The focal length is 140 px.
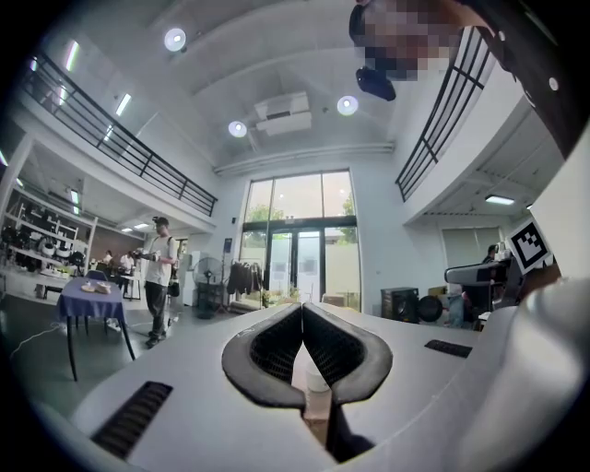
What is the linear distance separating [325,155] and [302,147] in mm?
818

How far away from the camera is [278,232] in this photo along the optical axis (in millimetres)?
3959

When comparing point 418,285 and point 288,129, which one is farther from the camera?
point 288,129

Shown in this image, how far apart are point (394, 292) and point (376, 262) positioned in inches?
39.35

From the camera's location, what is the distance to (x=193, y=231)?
4130 mm

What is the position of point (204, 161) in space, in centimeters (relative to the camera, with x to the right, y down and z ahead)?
(-313.5, -241.0, 381.8)

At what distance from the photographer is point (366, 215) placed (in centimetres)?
334.8

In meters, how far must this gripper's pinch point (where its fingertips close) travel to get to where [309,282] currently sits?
3.540

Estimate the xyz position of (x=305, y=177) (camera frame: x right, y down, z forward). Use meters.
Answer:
(0.245, -1.854, 4.366)

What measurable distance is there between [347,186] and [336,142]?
151.2 cm

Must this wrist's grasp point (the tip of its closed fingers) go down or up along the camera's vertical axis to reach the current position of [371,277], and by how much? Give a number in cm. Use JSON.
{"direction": "down", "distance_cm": 95.0}

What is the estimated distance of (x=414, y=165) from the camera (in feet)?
8.275

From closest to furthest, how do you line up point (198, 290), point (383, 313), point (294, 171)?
point (383, 313) < point (198, 290) < point (294, 171)

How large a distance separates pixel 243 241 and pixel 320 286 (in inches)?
101.18

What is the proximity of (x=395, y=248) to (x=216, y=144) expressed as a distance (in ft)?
21.306

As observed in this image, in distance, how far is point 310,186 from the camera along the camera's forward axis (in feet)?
13.865

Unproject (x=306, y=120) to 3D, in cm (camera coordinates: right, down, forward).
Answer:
(22.8, -310.0, 316.6)

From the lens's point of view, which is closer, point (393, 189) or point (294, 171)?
point (393, 189)

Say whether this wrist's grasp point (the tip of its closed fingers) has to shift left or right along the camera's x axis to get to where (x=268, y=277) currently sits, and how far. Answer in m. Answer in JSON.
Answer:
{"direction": "left", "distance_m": 0.808}

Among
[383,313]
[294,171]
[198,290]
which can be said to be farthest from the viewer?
[294,171]

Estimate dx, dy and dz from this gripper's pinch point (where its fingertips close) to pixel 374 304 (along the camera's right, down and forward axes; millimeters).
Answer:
(1640, 1476, 2474)

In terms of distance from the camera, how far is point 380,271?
2.913 m

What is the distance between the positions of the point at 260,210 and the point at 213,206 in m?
1.771

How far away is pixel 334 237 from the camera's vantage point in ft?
11.981

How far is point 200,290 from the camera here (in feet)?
10.592

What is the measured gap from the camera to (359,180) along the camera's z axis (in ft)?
12.011

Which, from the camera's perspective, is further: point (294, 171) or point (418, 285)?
point (294, 171)
